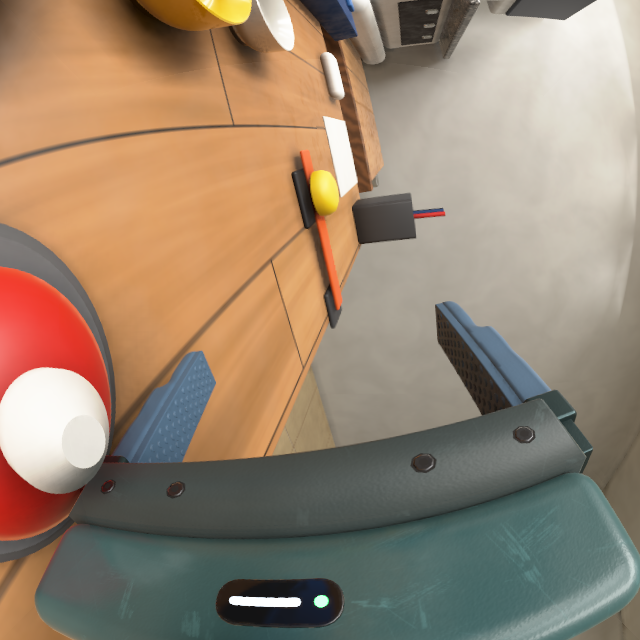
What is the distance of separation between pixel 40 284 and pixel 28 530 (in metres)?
0.071

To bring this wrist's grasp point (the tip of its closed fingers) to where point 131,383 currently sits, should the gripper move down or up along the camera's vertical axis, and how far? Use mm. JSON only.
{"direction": "down", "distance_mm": 20}

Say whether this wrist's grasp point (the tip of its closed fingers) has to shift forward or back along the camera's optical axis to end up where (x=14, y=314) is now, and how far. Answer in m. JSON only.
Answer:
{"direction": "back", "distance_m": 0.095}

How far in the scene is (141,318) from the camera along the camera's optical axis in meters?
0.157

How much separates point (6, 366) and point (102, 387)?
0.036 meters

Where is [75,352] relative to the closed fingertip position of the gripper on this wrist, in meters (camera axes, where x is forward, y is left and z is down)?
(-0.078, 0.067, -0.003)

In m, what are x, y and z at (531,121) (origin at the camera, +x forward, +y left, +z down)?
(1.339, -1.167, -1.095)

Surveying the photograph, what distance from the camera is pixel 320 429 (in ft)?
8.917

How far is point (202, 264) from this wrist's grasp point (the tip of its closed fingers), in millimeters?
108

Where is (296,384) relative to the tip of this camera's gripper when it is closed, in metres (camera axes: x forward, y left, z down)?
(0.195, 0.024, 0.056)

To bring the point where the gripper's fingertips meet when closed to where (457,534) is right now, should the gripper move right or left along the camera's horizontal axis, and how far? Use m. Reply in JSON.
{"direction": "right", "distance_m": 0.021}

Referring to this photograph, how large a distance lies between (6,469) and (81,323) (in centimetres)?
5.1

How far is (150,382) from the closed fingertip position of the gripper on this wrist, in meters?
0.093

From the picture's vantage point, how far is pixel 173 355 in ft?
0.586

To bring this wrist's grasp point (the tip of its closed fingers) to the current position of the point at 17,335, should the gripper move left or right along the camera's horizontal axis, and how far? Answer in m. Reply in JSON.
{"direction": "left", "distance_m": 0.072}

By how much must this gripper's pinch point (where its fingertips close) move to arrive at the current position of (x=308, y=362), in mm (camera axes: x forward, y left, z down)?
(233, 13, 37)

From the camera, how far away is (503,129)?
141.8cm

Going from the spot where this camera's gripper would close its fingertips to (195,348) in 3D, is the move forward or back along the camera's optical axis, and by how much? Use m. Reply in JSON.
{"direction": "forward", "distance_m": 0.046}

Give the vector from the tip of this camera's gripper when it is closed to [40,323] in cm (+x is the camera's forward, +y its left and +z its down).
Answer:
(-8.8, 7.2, -1.1)

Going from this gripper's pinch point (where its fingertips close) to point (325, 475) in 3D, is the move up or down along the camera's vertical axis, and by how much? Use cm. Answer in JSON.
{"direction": "down", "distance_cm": 1.7}
